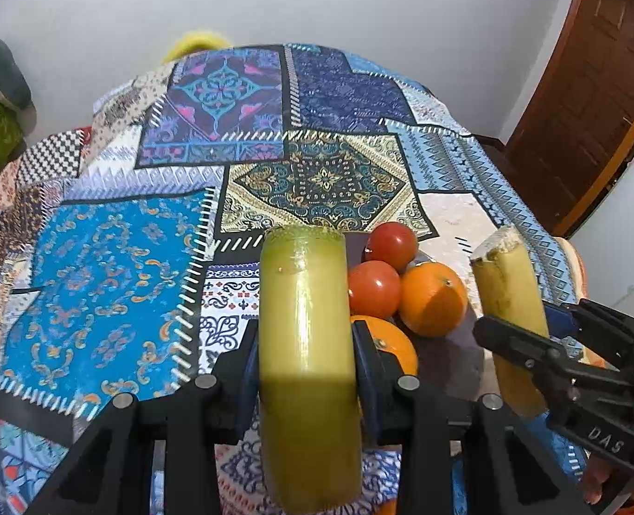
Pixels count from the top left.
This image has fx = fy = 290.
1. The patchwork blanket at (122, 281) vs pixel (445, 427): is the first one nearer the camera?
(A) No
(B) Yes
A
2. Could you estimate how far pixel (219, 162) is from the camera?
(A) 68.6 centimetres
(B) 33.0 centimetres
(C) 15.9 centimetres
B
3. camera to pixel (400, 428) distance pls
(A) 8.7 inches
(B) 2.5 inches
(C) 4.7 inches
B
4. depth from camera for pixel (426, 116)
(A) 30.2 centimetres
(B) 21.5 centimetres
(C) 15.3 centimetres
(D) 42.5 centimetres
D
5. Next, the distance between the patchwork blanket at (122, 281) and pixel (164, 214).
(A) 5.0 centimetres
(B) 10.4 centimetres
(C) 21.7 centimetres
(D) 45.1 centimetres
B
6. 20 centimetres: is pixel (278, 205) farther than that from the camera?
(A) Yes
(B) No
A
